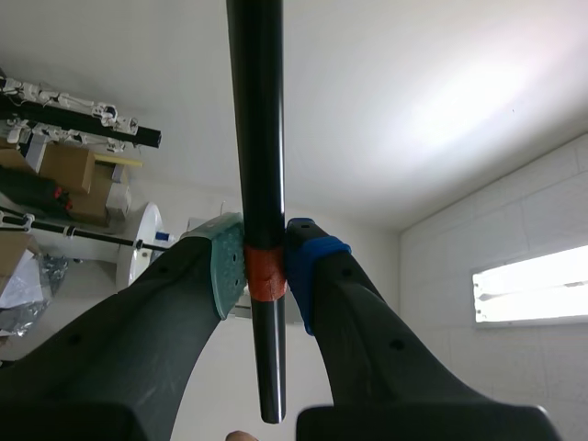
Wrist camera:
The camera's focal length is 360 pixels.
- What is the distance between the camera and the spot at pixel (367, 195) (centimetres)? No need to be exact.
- Roughly 234 cm.
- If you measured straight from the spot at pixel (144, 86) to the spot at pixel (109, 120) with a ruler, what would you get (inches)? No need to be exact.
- roughly 9 in
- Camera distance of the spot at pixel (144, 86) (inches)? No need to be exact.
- I'd estimate 62 in.
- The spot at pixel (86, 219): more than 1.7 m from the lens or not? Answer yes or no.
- yes
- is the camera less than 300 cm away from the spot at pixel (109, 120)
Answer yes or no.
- yes
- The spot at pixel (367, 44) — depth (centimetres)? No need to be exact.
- It's about 126 cm away.
